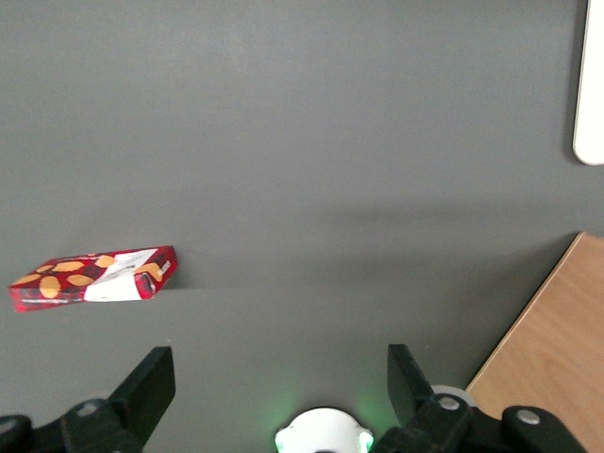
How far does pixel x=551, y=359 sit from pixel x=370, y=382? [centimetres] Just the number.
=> 30.1
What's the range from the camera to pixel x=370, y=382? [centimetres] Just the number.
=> 68.9
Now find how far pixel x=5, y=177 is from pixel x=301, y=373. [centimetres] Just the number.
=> 59.5
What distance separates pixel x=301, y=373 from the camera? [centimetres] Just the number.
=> 68.6
